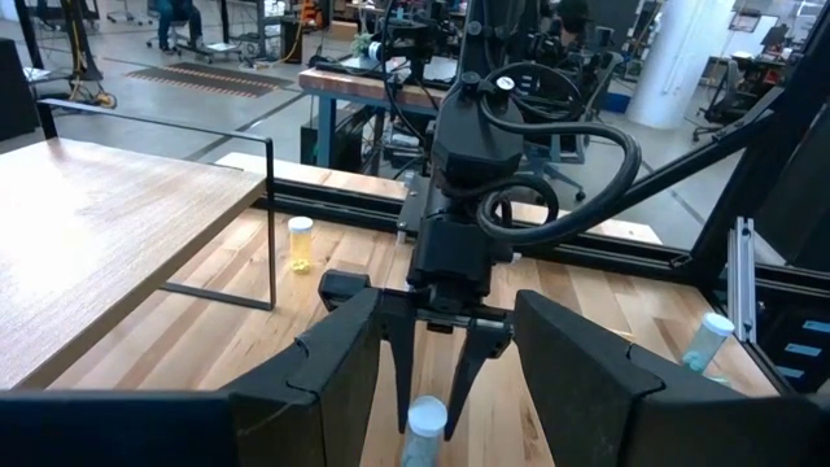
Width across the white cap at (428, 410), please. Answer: About 2.4 cm
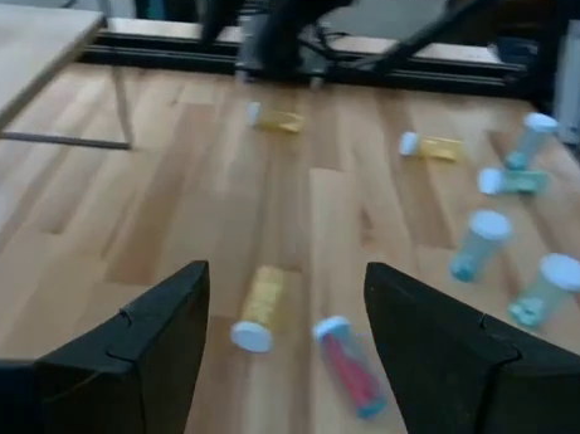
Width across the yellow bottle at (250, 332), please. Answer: About 2.5 cm
